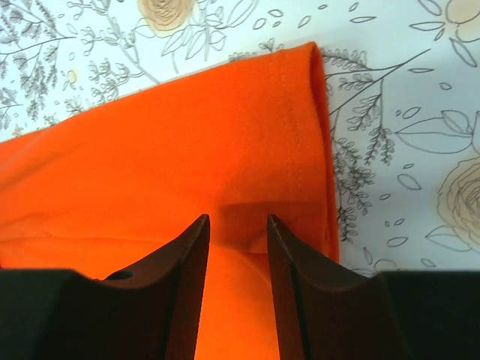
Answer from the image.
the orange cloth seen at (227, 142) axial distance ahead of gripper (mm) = 32
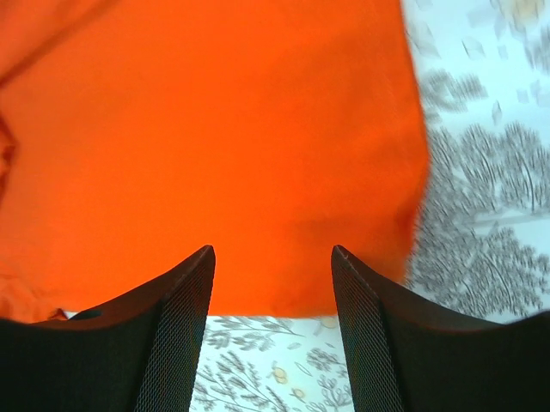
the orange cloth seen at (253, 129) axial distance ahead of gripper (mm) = 96
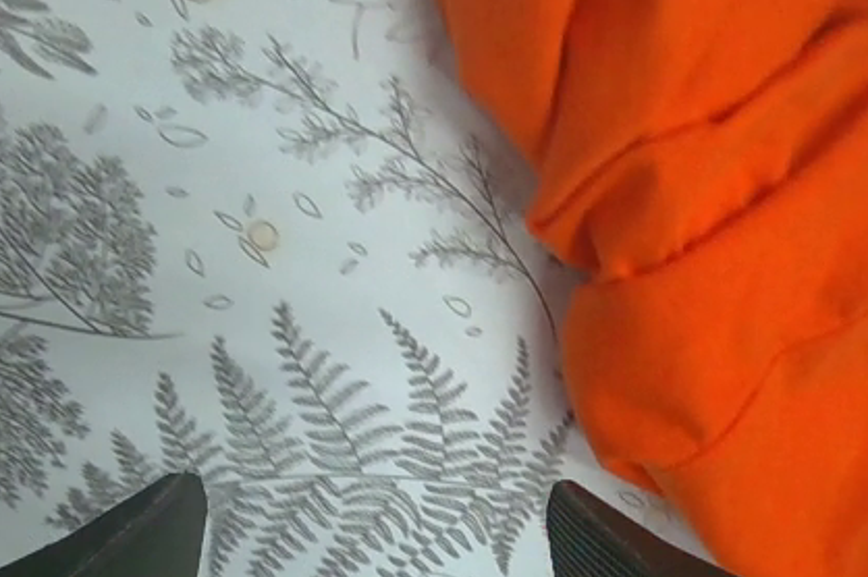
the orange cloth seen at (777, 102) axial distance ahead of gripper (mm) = 89
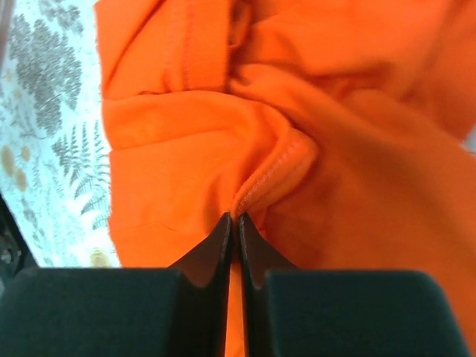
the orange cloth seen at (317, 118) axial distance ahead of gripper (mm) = 21
